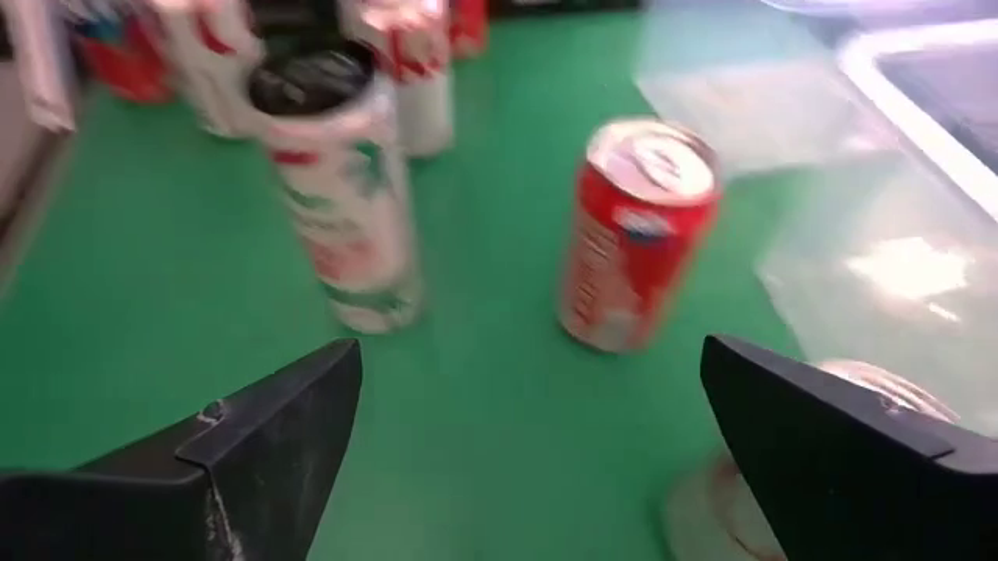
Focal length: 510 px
To shift a zoomed-in viewing window from the soda can near column 320, row 94 over to the silver-and-red can near column 649, row 184, would the window move right or left?
=> right
Which side edge of the image, right or left, would the silver-and-red can near column 649, row 184 reach if pushed sideways along the longest route out?
=> left
Does dragging the soda can near column 320, row 94 leftward take it away from the middle of the image?
=> yes
